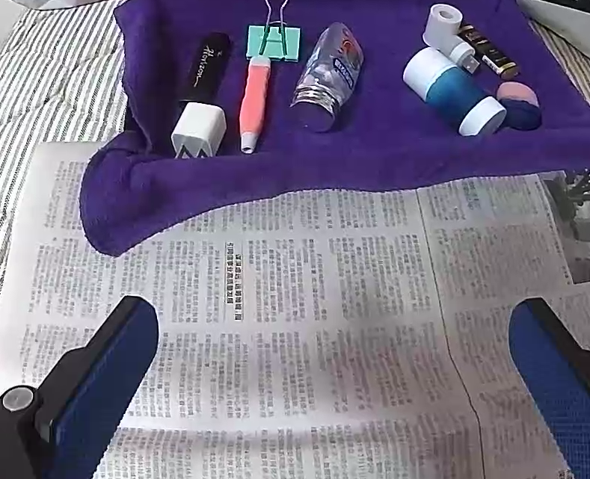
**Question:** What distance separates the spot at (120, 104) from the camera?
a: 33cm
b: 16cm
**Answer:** a

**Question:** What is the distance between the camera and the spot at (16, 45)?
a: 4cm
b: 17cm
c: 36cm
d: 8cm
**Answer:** c

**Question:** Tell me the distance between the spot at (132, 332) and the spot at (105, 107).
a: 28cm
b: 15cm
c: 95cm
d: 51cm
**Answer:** a

